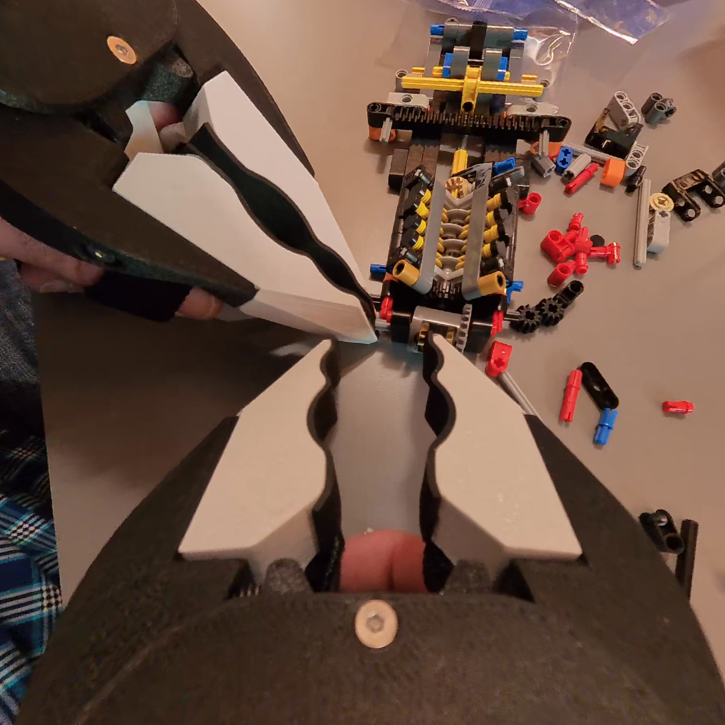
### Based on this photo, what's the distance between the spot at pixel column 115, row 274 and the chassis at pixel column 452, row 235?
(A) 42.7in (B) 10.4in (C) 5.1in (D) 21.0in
C

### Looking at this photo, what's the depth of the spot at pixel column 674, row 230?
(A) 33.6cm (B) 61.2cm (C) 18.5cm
C

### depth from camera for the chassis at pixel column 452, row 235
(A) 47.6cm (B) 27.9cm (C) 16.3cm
C

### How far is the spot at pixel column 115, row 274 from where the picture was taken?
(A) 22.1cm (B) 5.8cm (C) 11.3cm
C

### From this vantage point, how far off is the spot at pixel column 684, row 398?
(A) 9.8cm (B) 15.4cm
B

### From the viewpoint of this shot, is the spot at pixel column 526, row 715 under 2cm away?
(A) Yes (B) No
B

